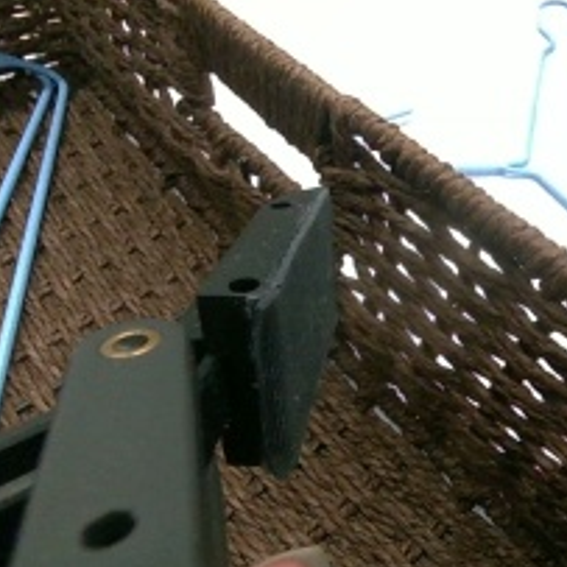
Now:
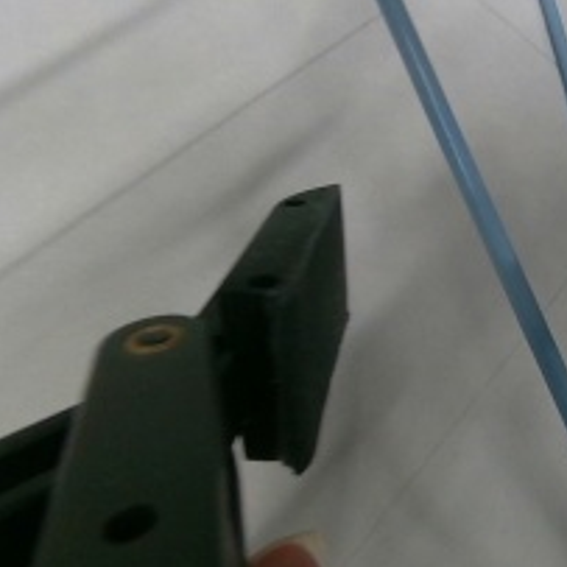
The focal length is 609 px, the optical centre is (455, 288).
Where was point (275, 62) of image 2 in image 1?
out of view
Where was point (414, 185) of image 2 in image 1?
out of view
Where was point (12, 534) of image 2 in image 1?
on the gripper
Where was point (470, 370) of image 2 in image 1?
out of view
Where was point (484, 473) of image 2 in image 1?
out of view
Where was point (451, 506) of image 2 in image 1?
out of view
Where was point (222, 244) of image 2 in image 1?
out of view
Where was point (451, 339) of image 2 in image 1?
out of view
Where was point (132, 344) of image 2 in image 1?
on the gripper
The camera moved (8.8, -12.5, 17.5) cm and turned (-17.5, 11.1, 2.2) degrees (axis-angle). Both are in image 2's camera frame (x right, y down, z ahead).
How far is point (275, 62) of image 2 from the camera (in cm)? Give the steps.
In image 1: out of view, so can't triangulate
Estimated depth ≈ 16.4 cm
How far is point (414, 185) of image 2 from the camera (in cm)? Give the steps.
In image 1: out of view, so can't triangulate
Estimated depth ≈ 16.1 cm
